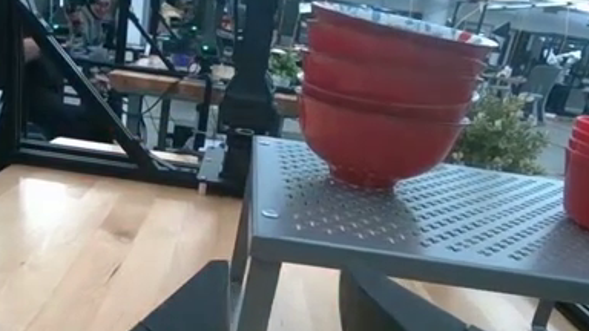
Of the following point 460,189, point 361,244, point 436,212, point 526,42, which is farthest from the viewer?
point 526,42

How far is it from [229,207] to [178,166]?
0.136m

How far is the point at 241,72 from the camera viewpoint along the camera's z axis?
70.8 cm

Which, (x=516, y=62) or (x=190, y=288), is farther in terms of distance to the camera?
(x=516, y=62)

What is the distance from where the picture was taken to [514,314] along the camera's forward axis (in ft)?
1.991

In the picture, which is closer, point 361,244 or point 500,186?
point 361,244

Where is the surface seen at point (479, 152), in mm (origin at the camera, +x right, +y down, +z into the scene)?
(253, -16, 731)

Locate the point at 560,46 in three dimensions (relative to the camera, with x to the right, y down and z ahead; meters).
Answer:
(2.049, -0.911, 4.242)

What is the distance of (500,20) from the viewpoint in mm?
4150

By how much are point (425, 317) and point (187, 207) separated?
0.681 m

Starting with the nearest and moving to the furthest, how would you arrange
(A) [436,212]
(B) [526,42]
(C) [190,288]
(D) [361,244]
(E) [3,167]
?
(C) [190,288] < (D) [361,244] < (A) [436,212] < (E) [3,167] < (B) [526,42]

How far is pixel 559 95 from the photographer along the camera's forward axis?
4.189 metres

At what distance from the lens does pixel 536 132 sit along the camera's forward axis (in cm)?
76.7

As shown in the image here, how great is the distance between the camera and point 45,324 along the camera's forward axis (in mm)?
390

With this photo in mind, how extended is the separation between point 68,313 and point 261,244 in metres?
0.275

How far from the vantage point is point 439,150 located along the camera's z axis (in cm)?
35.0

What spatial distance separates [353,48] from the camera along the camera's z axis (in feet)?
1.048

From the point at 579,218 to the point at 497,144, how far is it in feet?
1.317

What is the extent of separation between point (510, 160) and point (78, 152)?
66.7 centimetres

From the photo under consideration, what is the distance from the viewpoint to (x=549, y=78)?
167.50 inches

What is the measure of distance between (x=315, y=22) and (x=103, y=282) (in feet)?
1.075

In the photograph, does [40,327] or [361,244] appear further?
[40,327]

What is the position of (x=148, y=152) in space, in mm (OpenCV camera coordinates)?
(-240, -21, 794)
